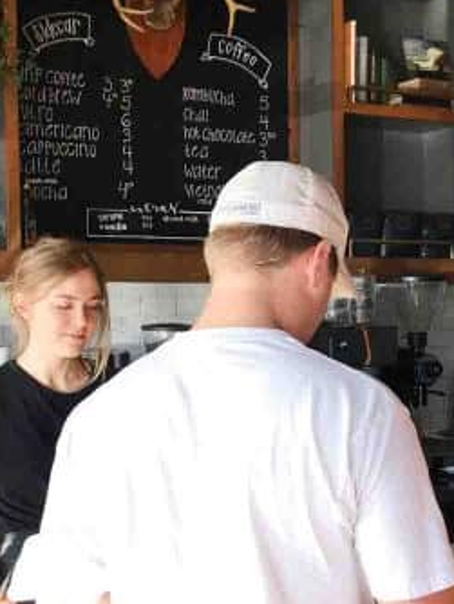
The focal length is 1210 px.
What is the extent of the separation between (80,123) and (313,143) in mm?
943

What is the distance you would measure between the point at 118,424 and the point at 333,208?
36cm

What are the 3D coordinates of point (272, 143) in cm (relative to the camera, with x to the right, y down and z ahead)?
(18, -61, 476)

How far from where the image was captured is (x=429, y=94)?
488 cm

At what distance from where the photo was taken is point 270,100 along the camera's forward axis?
4.77 meters

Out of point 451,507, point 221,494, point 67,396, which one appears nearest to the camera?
point 221,494

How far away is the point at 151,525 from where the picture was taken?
1.31m

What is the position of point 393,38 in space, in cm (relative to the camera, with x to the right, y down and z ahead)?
(71, -112, 516)

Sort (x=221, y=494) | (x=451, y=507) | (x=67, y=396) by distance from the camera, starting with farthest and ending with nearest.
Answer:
(x=451, y=507)
(x=67, y=396)
(x=221, y=494)

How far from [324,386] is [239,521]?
0.17 metres

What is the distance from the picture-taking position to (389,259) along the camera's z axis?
187 inches

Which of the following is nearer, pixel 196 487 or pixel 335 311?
pixel 196 487

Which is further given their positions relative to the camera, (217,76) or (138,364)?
(217,76)

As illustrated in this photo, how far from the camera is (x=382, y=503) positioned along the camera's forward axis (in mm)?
1285

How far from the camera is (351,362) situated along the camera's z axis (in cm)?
455

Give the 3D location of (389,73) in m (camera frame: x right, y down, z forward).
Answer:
(0.65, -0.91, 4.87)

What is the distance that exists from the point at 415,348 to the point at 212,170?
1.19 metres

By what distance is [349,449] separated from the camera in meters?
1.27

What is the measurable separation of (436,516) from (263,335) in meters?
0.28

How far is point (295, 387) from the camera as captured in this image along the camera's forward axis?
128 centimetres

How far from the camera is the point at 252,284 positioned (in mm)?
1385

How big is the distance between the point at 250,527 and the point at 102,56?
11.1 ft
